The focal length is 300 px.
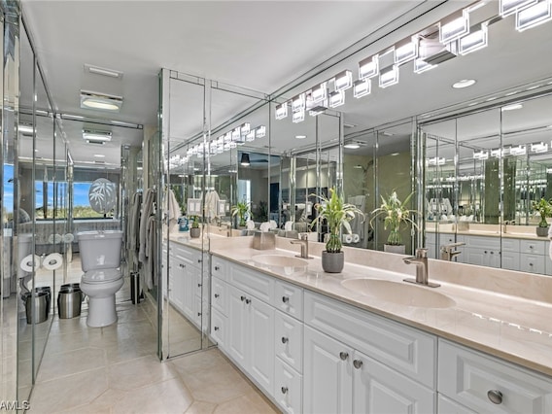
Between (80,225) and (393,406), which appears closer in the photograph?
(393,406)

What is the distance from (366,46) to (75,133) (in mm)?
4157

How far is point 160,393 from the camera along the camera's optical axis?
6.80 feet

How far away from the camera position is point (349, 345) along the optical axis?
135cm

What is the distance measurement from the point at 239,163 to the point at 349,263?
1518 millimetres

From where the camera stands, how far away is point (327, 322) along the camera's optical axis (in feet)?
4.87

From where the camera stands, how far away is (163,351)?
2565mm

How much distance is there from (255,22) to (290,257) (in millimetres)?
1735

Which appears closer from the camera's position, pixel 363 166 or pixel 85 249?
pixel 363 166

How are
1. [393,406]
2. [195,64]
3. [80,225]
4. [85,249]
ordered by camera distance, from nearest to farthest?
[393,406], [195,64], [85,249], [80,225]

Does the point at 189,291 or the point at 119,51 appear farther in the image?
the point at 189,291

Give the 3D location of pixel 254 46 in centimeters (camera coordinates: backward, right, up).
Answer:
(-212, -15, 114)

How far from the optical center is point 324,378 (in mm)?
1488

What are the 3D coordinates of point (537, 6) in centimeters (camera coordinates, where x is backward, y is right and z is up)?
(-136, 120, 92)

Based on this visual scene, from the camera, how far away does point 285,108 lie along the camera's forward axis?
9.60 ft

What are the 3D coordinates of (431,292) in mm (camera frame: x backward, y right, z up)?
(-1512, 787, -431)

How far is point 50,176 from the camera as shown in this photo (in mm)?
3024

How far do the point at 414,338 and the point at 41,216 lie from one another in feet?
10.0

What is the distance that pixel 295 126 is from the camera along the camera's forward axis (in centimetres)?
286

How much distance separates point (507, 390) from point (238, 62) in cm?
246

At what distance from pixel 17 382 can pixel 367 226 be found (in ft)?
7.80

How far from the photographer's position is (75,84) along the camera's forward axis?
284 cm

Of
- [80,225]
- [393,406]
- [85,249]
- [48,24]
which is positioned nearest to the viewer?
[393,406]
